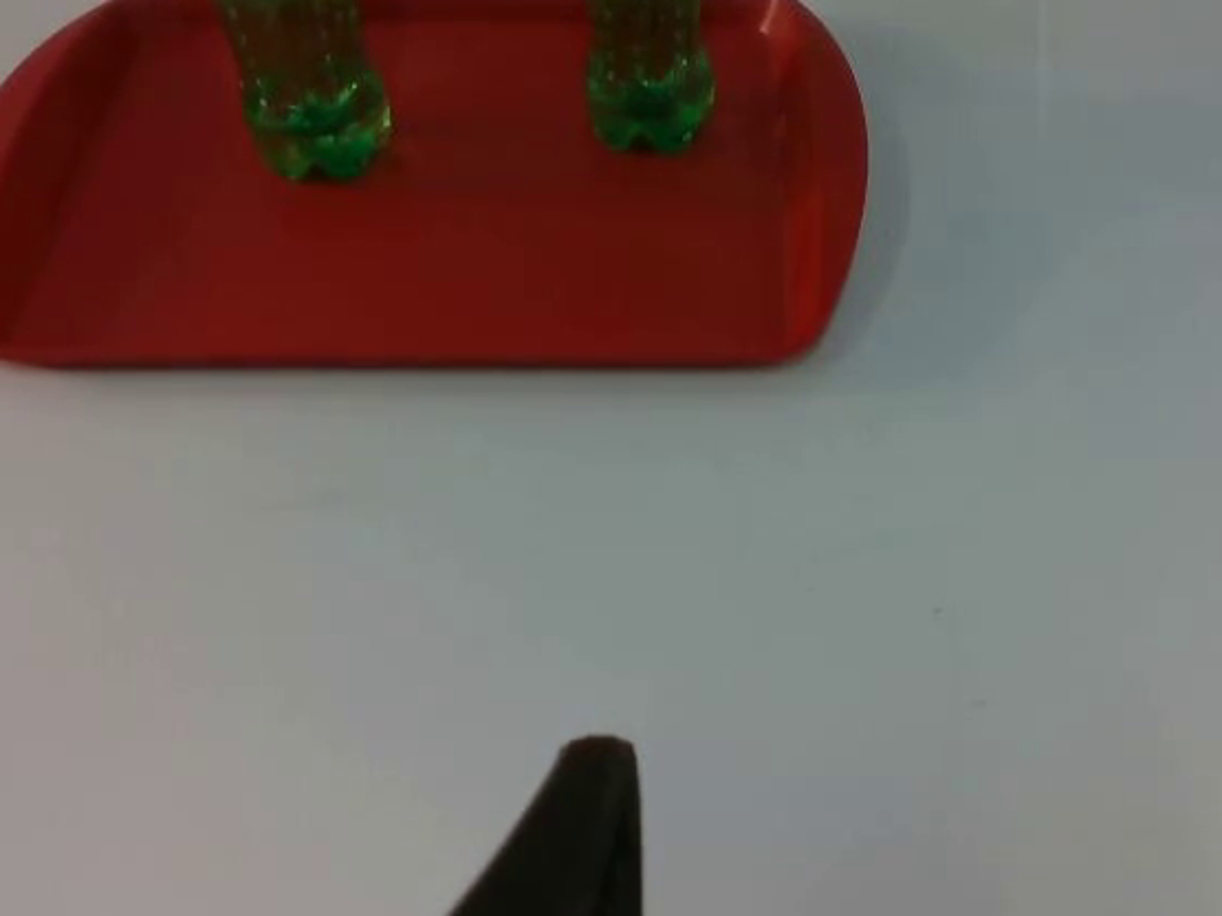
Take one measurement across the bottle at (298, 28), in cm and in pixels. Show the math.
Actual span ≈ 5.2 cm
Edges: (232, 44), (357, 15)
Span in pixels = √((357 - 232)² + (44 - 15)²) = 128 px
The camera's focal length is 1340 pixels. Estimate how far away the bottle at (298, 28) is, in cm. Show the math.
Depth = focal length × actual span / span in pixels = 1340 × 5.2 / 128 = 54.4 cm
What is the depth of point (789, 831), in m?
0.407
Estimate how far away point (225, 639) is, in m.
0.454
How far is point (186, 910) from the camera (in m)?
0.393
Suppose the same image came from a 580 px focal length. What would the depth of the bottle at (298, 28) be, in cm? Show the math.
Depth = focal length × actual span / span in pixels = 580 × 5.2 / 128 = 23.6 cm
